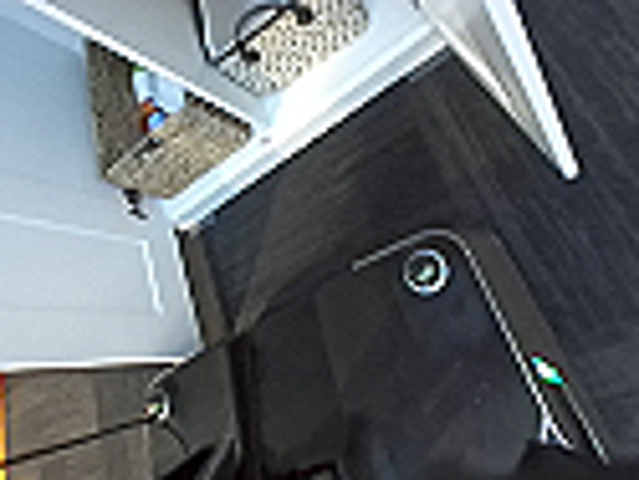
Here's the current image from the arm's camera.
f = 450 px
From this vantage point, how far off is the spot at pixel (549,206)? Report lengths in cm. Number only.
76.2
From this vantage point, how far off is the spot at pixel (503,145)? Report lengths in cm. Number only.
81.8
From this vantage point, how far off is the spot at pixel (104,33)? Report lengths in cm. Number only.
63.0
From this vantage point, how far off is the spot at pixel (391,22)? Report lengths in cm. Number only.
83.6
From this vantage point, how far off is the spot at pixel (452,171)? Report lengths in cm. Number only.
86.4
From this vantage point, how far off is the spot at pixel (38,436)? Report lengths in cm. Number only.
145.3
